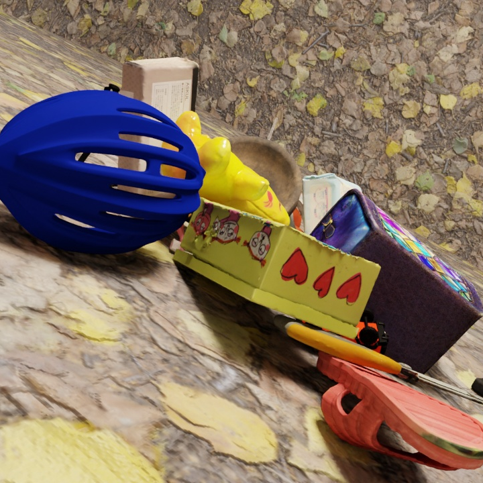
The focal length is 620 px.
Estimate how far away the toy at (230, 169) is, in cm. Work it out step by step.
Edge pixels: (182, 113), (288, 224)
Actual size ≈ 19.4 cm
Apparent size = √((288 - 182)² + (224 - 113)²) = 153 px
Distance = focal length × actual size / apparent size = 620 × 19.4 / 153 = 78.6 cm
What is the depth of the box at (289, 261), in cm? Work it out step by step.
Edge pixels: (183, 233), (367, 303)
Actual size ≈ 20.0 cm
Apparent size = √((367 - 183)² + (303 - 233)²) = 197 px
Distance = focal length × actual size / apparent size = 620 × 20.0 / 197 = 62.9 cm
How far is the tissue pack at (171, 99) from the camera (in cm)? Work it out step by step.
Edge pixels: (164, 57), (146, 195)
Actual size ≈ 17.4 cm
Apparent size = √((164 - 146)² + (195 - 57)²) = 139 px
Distance = focal length × actual size / apparent size = 620 × 17.4 / 139 = 77.6 cm
